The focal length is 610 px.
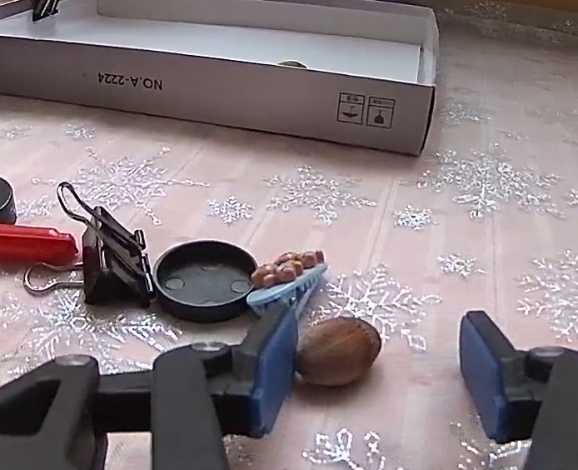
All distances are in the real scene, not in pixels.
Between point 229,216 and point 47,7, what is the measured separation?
310 mm

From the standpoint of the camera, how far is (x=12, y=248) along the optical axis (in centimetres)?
19.3

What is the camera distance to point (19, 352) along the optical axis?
162 millimetres

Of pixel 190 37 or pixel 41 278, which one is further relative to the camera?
pixel 190 37

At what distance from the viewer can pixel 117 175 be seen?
9.98 inches

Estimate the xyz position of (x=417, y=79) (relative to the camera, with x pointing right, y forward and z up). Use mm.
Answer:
(84, 393, 102)

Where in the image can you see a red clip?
[16, 241]

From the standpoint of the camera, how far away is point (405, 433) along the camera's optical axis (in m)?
0.147

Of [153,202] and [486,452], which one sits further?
[153,202]

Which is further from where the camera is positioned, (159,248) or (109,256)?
(159,248)

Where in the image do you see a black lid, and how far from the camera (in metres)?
[205, 279], 0.199 metres

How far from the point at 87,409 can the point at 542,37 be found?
0.563 metres

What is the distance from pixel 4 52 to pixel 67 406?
0.958 feet

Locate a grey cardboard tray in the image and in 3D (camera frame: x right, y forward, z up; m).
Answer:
(186, 94), at (-0.051, 0.300, 0.068)

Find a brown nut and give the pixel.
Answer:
(338,349)

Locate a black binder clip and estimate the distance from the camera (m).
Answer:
(115, 257), 0.183 m

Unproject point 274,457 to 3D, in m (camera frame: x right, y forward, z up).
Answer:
(-0.005, 0.140, -0.053)

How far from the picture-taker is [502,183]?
0.886 ft

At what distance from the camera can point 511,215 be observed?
9.68 inches

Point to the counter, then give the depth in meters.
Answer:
[552,182], 0.275 meters

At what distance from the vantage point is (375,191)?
0.261 meters

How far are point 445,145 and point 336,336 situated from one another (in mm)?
178

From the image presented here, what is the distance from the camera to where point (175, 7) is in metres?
0.503
